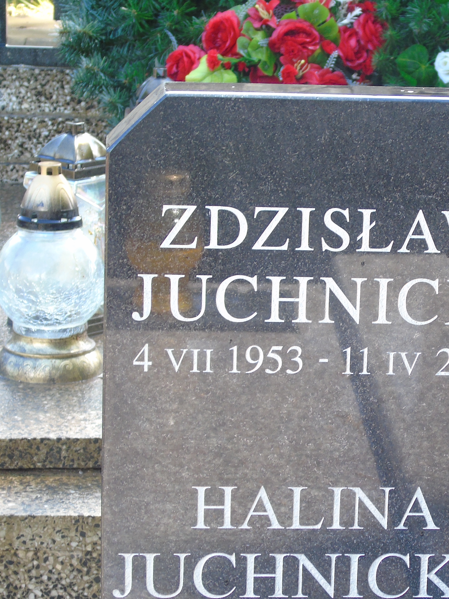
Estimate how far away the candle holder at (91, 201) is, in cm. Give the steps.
Endpoints: (91, 134), (88, 332)
True span ~ 27.7 cm
Span in pixels = sqrt((91 - 88)**2 + (332 - 134)**2) = 198 px
Focal length ~ 2330 px
Depth = focal length * true span / span in pixels = 2330 * 27.7 / 198 = 326.0 cm
